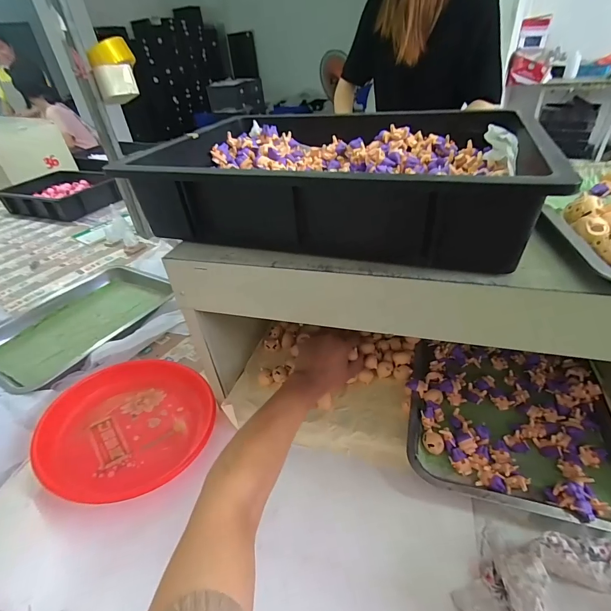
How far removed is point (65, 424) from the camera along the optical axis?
504mm

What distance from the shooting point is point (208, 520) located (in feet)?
0.923

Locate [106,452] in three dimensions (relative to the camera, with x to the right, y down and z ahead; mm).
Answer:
(-279, 207, 488)

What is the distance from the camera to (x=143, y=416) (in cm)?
54.0

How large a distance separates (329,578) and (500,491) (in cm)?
22.2

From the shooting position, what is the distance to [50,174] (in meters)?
1.487

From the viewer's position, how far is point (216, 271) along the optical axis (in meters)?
0.395

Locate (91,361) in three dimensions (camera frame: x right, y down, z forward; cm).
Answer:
(-37.1, 9.7, 60.2)

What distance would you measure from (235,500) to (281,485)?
157 millimetres

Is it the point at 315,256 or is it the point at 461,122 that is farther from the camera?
the point at 461,122

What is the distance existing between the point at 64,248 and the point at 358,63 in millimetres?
1060

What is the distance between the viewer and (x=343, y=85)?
3.705 feet

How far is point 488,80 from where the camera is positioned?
2.990 ft

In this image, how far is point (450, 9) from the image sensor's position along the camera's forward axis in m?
0.866

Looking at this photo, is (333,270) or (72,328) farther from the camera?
(72,328)

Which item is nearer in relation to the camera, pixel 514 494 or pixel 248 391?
pixel 514 494

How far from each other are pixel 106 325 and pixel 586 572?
0.841 m

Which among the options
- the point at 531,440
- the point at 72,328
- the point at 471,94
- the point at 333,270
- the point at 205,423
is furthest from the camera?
the point at 471,94

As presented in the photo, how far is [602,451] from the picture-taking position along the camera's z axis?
1.424 feet

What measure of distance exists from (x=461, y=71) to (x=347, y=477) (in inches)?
40.83

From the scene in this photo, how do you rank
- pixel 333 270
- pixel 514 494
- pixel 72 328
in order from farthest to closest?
pixel 72 328 → pixel 514 494 → pixel 333 270

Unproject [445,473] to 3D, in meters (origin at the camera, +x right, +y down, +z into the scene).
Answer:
(0.179, 0.214, 0.444)

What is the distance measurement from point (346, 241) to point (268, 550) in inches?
14.00
